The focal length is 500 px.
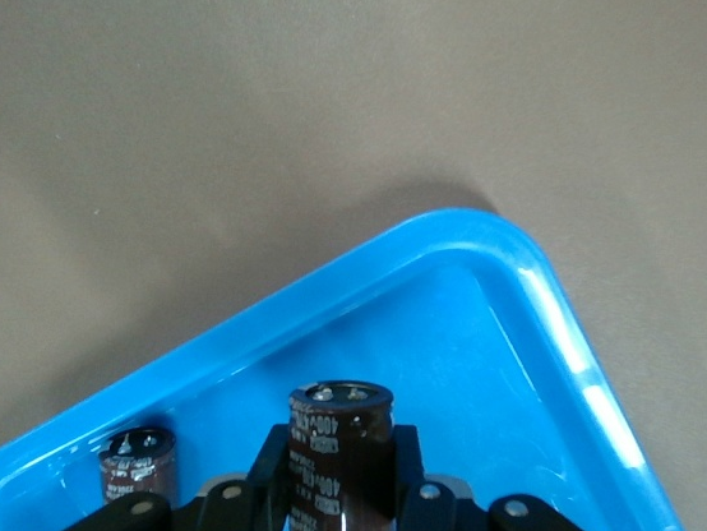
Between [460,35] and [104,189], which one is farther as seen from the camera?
[104,189]

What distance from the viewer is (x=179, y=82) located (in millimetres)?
194

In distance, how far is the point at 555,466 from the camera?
0.21m

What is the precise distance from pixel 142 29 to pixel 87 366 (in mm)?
143

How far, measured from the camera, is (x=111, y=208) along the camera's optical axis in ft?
0.68

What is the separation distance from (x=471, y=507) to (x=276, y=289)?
11.9 centimetres

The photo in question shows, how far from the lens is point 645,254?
188mm

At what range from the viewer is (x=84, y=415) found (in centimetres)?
19.1

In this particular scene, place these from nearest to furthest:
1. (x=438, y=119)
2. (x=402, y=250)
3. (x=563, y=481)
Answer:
(x=402, y=250)
(x=438, y=119)
(x=563, y=481)

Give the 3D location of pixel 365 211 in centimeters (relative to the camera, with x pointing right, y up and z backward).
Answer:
(0.5, 2.1, -19.7)

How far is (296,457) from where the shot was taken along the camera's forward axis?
5.30 inches

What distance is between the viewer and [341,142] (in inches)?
7.58

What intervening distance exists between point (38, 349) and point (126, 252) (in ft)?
0.21

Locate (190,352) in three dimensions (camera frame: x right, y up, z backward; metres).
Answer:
(-0.059, -0.032, -0.180)

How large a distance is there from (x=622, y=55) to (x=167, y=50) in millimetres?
168

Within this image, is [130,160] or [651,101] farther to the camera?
[130,160]

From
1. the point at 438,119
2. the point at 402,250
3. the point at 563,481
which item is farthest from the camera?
the point at 563,481

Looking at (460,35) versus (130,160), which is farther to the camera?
(130,160)

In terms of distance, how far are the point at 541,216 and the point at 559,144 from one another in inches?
1.07

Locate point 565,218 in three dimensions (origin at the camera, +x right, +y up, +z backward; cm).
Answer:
(8.3, 1.8, -18.9)

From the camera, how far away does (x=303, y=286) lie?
17.1 centimetres

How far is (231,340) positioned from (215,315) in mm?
37

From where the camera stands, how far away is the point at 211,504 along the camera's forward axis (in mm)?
112
